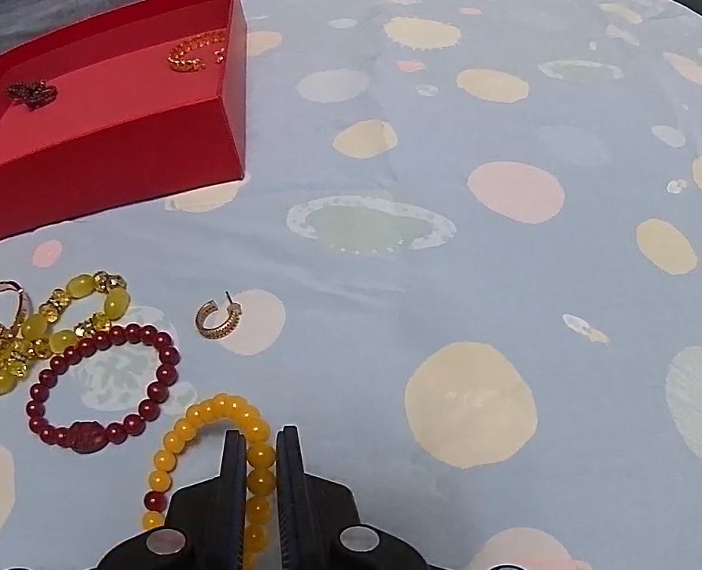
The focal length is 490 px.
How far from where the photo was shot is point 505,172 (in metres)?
0.23

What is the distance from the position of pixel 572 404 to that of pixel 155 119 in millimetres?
210

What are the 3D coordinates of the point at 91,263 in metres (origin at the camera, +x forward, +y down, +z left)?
(0.216, -0.013, 0.126)

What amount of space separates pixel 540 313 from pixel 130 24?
40.3 cm

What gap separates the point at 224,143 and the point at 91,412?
0.452 feet

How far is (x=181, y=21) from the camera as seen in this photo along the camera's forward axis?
37.2cm

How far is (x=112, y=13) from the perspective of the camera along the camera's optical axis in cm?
35.0

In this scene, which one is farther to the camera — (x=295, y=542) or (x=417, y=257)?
(x=417, y=257)

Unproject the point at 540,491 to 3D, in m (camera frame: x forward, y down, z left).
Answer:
(0.141, 0.064, -0.064)

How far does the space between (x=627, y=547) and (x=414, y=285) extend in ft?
0.42

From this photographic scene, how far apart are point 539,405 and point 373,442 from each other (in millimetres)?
60

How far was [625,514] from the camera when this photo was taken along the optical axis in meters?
0.13

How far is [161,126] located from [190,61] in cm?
16.2

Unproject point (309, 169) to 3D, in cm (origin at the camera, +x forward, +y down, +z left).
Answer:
(24.5, -5.9, 2.0)

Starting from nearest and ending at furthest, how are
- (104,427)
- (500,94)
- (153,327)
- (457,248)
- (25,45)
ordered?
1. (104,427)
2. (153,327)
3. (457,248)
4. (500,94)
5. (25,45)

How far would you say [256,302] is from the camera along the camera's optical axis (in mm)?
194

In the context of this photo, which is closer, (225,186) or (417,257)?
(417,257)

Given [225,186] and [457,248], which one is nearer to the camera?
[457,248]

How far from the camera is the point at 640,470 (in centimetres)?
14.0

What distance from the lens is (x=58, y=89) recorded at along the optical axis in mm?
360

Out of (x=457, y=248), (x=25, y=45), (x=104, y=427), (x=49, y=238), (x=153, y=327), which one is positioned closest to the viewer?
(x=104, y=427)

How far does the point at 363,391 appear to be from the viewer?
16.8cm

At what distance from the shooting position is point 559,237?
0.21 meters
